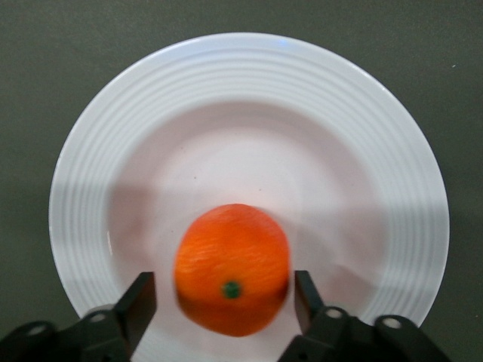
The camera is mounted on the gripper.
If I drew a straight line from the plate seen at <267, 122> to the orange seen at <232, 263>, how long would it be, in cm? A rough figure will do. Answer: 8 cm.
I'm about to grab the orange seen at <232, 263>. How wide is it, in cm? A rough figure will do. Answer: 6 cm.
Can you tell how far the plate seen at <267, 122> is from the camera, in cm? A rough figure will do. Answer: 17 cm.
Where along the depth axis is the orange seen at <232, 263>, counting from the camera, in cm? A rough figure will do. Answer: 13 cm.
